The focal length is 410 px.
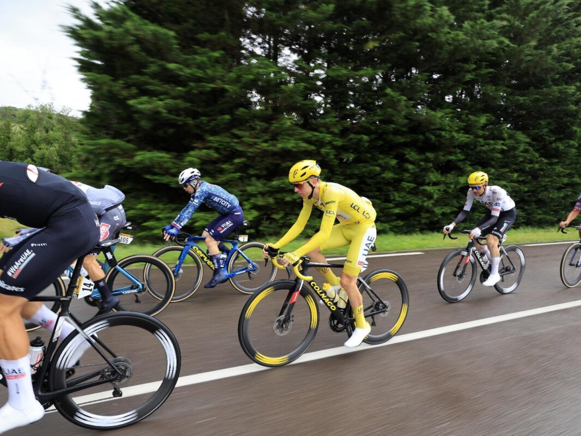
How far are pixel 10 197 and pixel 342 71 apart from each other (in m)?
11.1

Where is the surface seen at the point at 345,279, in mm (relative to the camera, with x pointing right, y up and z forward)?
(555, -625, 4108)

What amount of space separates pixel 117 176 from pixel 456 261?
28.2ft

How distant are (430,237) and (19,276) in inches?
480

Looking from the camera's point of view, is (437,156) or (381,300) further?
(437,156)

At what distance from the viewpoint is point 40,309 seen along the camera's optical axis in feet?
9.28

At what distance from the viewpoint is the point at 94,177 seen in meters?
10.5

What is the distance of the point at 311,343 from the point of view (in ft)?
14.1

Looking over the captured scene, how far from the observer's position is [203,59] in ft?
34.4

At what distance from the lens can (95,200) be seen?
4.79 metres

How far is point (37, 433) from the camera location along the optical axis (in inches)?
105

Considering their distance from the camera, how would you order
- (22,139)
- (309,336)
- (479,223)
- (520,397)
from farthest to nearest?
(22,139) → (479,223) → (309,336) → (520,397)

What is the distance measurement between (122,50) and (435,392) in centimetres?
1018

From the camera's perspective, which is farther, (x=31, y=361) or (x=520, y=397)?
(x=520, y=397)

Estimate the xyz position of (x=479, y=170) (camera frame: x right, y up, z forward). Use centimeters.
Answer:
(709, 178, 1530)

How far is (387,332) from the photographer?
452cm

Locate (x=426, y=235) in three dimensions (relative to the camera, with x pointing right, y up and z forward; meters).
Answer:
(4.54, -0.59, 13.60)

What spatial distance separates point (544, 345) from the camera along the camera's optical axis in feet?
14.7

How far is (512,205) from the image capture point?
271 inches

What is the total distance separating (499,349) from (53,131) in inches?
1070

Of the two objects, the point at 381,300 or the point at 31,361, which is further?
the point at 381,300

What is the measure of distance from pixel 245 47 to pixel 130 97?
3.66 metres

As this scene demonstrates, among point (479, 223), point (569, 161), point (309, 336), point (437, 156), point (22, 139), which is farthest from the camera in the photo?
point (22, 139)
